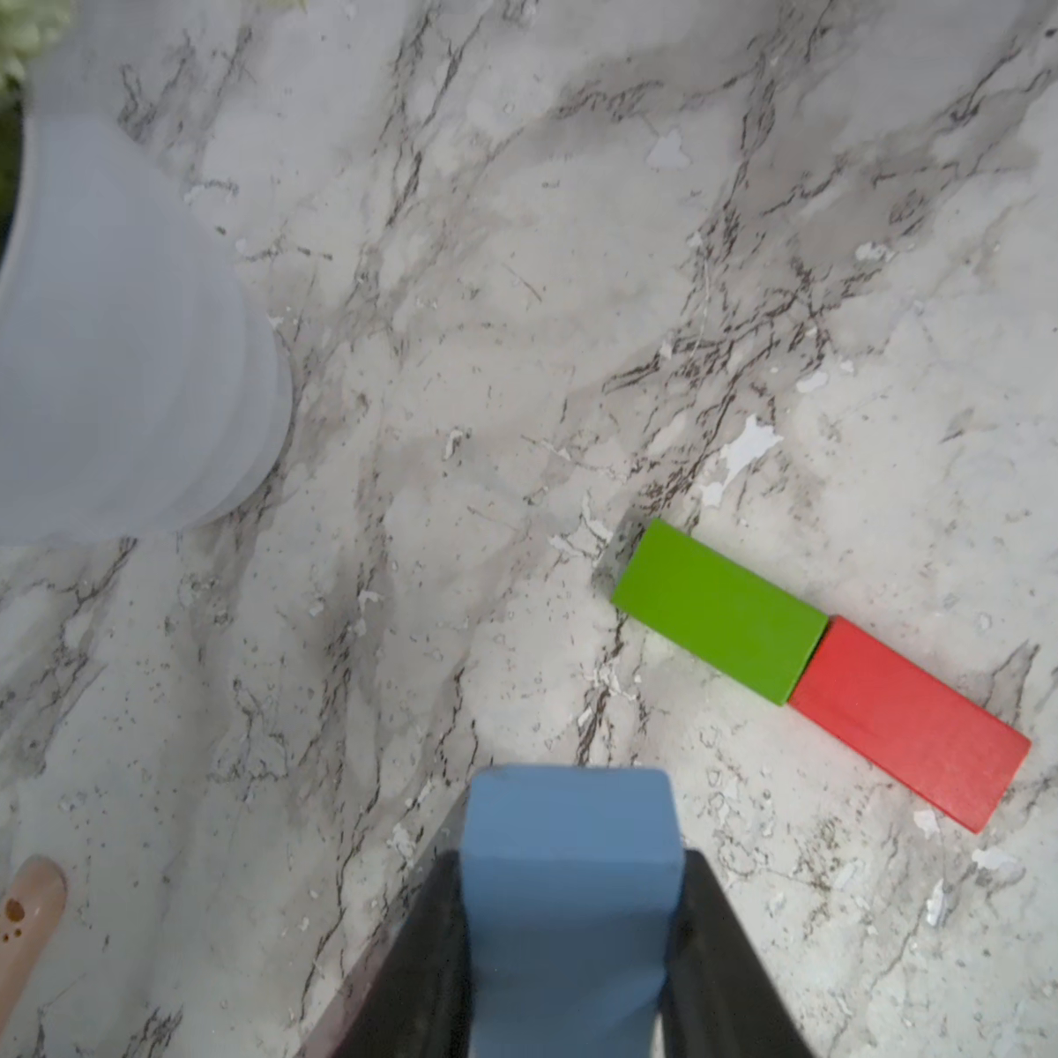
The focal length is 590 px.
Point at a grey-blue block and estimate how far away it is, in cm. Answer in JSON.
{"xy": [592, 897], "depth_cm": 7.2}
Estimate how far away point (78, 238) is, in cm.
12.2
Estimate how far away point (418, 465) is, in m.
0.221
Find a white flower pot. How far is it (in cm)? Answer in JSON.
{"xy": [117, 387], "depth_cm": 14.4}
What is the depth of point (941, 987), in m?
0.178
